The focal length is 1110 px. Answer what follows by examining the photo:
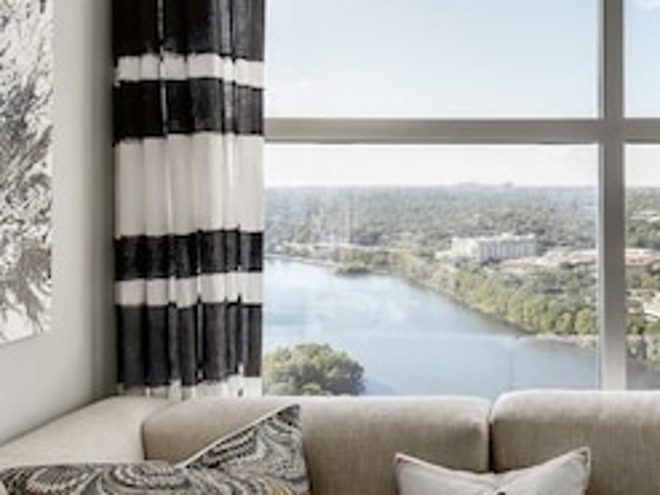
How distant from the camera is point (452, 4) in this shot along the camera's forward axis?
9.81 feet

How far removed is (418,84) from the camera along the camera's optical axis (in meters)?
3.01

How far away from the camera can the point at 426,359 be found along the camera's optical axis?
3081 millimetres

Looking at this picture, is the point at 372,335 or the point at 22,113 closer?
the point at 22,113

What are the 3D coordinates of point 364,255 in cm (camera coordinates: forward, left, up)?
(310, -10, -2)

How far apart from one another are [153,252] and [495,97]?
0.97 meters

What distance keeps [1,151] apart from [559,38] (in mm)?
1426

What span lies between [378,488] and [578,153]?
106 centimetres

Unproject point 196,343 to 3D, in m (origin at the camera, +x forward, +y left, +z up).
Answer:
(2.97, 0.33, -0.24)

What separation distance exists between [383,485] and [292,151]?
3.35 ft

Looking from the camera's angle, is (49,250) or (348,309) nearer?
(49,250)

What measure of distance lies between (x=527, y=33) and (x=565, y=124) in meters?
0.27

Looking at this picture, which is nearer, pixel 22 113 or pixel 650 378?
pixel 22 113

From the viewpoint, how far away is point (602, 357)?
9.73 ft

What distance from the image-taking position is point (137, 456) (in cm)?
258

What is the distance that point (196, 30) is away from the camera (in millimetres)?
2874

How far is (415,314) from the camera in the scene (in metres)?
3.08

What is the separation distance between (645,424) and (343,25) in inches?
52.9

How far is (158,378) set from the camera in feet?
9.75

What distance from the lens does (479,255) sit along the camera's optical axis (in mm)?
3050

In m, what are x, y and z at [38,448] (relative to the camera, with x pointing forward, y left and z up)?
(2.35, 0.55, -0.38)
